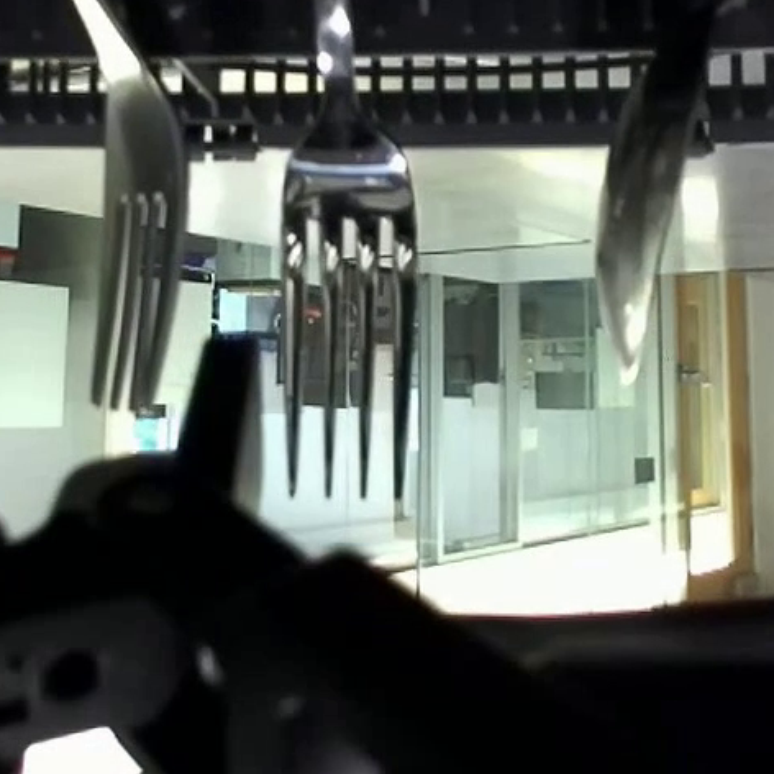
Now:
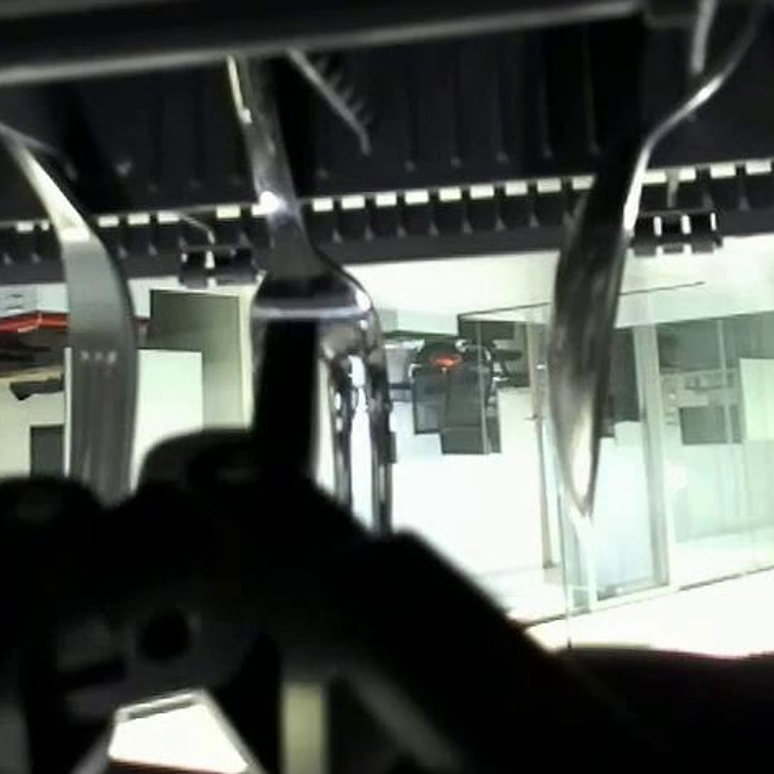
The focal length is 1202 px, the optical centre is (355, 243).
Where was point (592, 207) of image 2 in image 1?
[656, 79]
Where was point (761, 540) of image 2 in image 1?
[605, 502]
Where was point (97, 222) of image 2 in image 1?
[152, 63]
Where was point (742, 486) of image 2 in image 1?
[591, 450]
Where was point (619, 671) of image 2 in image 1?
on the gripper
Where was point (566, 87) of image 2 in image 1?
out of view
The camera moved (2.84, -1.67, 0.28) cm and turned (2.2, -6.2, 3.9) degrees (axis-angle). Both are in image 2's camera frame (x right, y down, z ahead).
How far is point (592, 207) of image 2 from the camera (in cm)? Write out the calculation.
Match in image 1: (656, 79)
Lens distortion: small
Corrected for the turn = (656, 79) rotated by (-2.2, 6.2, -3.9) degrees = (786, 96)
Parallax in x = 786 − 592 = 194 px
Pixels from centre = 786 − 355 = 431 px
Depth = (focal length × move right − pixels from centre × move ahead) ÷ parallax = (1202 × 2.84 − 431 × 0.28) ÷ 194 = (3413.68 − 120.68) ÷ 194 = 3293 ÷ 194 = 17.0 cm
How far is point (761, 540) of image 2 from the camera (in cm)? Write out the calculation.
Match in image 1: (605, 502)
Lens distortion: small
Corrected for the turn = (605, 502) rotated by (-2.2, 6.2, -3.9) degrees = (767, 536)
Parallax in x = 767 − 761 = 6 px, too small to triangulate
Depth by eye ≈ 556.1 cm
